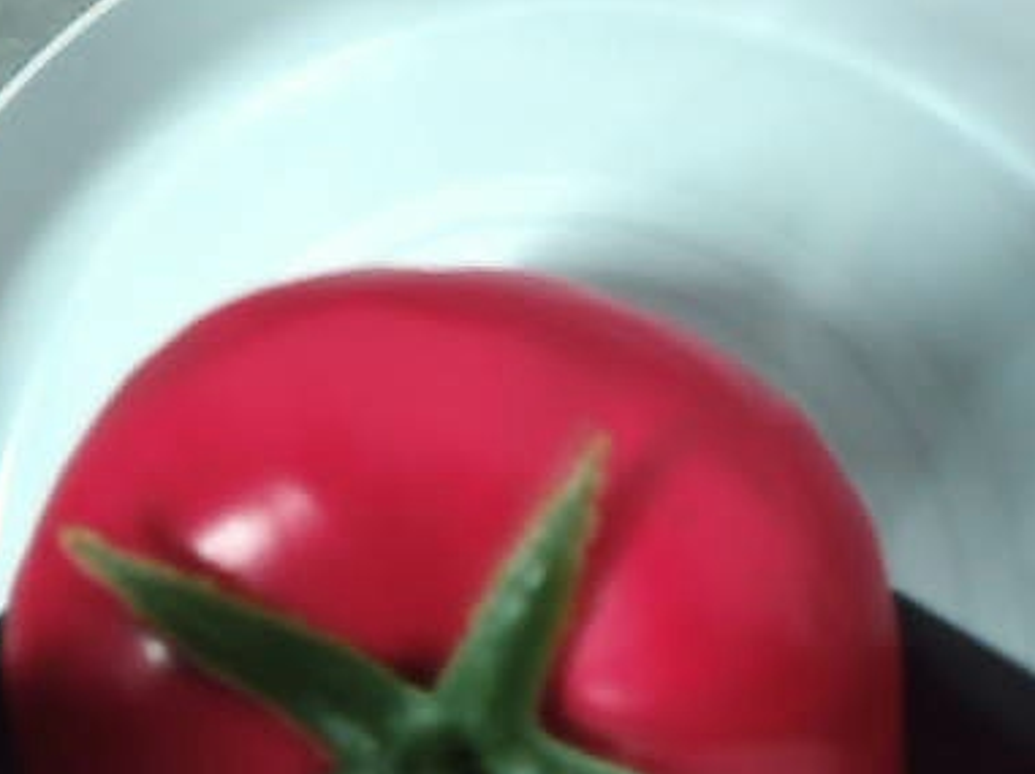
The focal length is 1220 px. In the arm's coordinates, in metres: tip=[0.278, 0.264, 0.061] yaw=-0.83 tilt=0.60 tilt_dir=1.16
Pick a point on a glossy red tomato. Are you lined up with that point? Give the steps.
Glossy red tomato: pixel (465, 536)
Spot straight below the gripper: (468, 632)
Gap right in the picture ≈ 0.007 m
Gap up in the picture ≈ 0.010 m
Picture right, in the arm's axes = (cos(yaw), sin(yaw)) = (cos(-0.83), sin(-0.83)) = (0.675, -0.738)
Picture up, in the arm's axes = (-sin(yaw), cos(yaw)) = (0.738, 0.675)
Move = gap right × picture right + gap up × picture up = 0.007 × (0.675, -0.738) + 0.010 × (0.738, 0.675) = (0.012, 0.002) m
New position = tip + move = (0.278, 0.264) + (0.012, 0.002) = (0.290, 0.266) m
Distance to move = √(0.012² + 0.002²) = 0.012 m
Lined up (within 0.02 m)? 0.012 < 0.02, so yes
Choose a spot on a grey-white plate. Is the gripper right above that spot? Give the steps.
Grey-white plate: pixel (656, 47)
Spot straight below the gripper: (468, 632)
Gap right in the picture ≈ 0.017 m
Gap up in the picture ≈ 0.072 m
Picture right, in the arm's axes = (cos(yaw), sin(yaw)) = (cos(-0.83), sin(-0.83)) = (0.675, -0.738)
Picture up, in the arm's axes = (-sin(yaw), cos(yaw)) = (0.738, 0.675)
Move = gap right × picture right + gap up × picture up = 0.017 × (0.675, -0.738) + 0.072 × (0.738, 0.675) = (0.065, 0.036) m
New position = tip + move = (0.278, 0.264) + (0.065, 0.036) = (0.343, 0.300) m
Distance to move = √(0.065² + 0.036²) = 0.074 m
Lined up (within 0.02 m)? 0.074 ≥ 0.02, so no
